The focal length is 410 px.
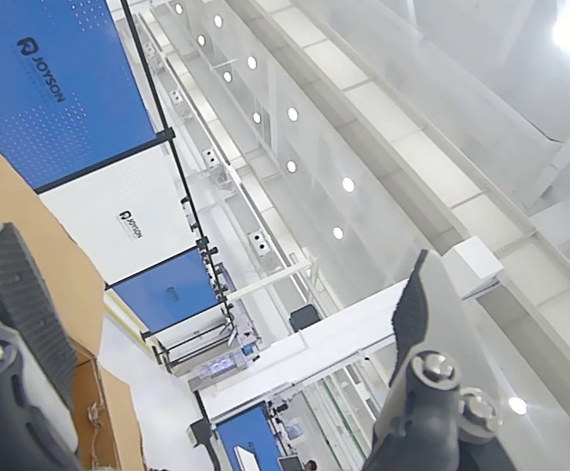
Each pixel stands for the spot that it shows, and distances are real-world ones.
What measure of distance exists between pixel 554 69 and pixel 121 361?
23.414 feet

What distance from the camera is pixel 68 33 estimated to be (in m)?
1.900

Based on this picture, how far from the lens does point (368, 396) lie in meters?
8.743

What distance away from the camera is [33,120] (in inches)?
84.78

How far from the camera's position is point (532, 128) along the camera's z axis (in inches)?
285.61

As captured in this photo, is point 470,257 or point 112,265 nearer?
point 112,265

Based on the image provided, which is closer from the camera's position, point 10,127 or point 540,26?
point 10,127

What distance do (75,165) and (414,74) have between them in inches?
305.69

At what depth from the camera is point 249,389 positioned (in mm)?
7062

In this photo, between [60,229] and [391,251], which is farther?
[391,251]

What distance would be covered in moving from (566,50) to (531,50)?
1.768 ft

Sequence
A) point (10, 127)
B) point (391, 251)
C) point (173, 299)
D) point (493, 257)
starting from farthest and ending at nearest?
point (391, 251), point (493, 257), point (173, 299), point (10, 127)

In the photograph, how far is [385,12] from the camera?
8.375 m

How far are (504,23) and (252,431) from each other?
7.755m

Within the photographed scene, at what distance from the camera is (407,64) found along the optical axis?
8.623 meters

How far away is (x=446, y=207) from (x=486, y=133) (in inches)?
59.52

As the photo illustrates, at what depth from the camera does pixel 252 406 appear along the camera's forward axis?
23.799 feet

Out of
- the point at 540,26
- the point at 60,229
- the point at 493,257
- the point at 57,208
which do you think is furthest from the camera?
the point at 493,257

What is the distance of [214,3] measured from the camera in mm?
10585

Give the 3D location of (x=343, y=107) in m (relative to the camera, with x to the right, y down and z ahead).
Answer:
(1.316, -2.909, 9.580)

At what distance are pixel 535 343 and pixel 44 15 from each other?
8837mm

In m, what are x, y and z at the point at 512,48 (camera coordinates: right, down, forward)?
(3.553, -2.932, 6.839)

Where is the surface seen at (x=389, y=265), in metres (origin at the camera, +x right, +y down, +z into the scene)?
(2.201, 0.634, 9.174)
